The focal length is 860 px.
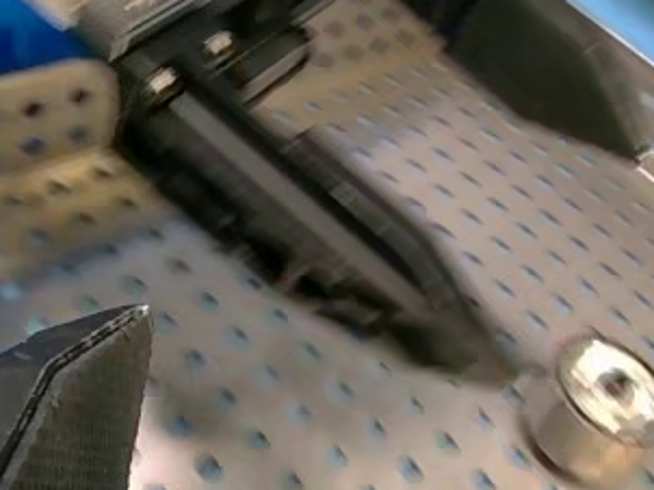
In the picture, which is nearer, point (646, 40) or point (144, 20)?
point (144, 20)

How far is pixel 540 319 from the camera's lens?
284mm

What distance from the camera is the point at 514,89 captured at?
7.99 inches

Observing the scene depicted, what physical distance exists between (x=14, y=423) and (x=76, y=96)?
0.20 meters

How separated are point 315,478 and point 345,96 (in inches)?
6.51

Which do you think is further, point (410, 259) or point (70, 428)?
point (410, 259)

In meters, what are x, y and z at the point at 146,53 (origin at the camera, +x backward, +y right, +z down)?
(-0.144, -0.030, -0.032)

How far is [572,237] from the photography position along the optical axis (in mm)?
317

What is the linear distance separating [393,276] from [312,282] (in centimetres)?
1.8

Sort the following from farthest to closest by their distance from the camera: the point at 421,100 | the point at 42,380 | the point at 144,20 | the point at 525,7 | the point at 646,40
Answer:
the point at 646,40
the point at 421,100
the point at 525,7
the point at 144,20
the point at 42,380

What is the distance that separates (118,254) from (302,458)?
0.271 ft

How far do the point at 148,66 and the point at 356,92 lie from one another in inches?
7.98

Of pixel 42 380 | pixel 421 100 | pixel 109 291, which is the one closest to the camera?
pixel 42 380

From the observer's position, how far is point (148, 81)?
0.14 meters

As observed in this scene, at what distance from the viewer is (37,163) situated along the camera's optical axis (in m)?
0.26

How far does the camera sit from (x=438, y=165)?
1.061 feet

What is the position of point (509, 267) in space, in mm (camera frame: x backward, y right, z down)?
(-297, 64, 8)

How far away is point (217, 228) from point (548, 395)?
0.12 m

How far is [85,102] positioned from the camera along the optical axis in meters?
0.26

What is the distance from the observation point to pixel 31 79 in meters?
0.24

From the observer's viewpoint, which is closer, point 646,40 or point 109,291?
point 109,291

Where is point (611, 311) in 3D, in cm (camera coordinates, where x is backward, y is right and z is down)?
(-29.6, 10.0, 2.3)

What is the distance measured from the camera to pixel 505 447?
246mm
